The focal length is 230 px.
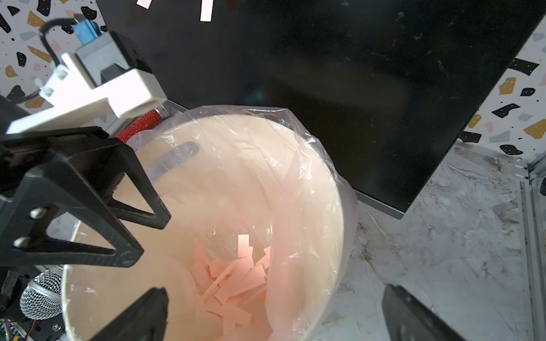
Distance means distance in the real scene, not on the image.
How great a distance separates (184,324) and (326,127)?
28.8 centimetres

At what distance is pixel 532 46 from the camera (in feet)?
1.419

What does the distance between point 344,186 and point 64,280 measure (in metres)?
0.260

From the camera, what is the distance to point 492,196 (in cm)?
52.1

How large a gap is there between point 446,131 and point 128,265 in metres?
0.298

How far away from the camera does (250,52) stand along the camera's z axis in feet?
0.981

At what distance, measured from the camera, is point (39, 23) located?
0.575m

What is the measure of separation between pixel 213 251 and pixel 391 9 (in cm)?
37.6

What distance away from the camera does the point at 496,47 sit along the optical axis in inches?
6.61

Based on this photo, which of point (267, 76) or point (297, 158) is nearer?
point (297, 158)

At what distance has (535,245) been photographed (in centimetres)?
46.3

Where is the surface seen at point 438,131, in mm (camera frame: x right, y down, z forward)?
(165, -37, 224)

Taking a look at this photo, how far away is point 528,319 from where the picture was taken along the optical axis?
1.294ft

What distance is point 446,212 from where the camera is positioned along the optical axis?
1.672ft

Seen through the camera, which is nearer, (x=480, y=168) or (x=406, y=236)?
(x=406, y=236)

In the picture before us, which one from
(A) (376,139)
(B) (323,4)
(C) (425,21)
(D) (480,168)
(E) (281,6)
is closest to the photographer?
(C) (425,21)

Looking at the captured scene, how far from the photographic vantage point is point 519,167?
56.7cm

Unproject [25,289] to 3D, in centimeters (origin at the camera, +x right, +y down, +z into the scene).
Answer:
(-47.7, 21.4, 45.3)

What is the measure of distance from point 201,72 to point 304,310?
0.348 m

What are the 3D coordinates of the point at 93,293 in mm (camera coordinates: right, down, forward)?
(-157, 100, 204)

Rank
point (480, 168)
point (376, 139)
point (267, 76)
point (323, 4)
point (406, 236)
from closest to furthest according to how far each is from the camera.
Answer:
point (323, 4) → point (376, 139) → point (267, 76) → point (406, 236) → point (480, 168)

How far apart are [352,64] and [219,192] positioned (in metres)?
0.250
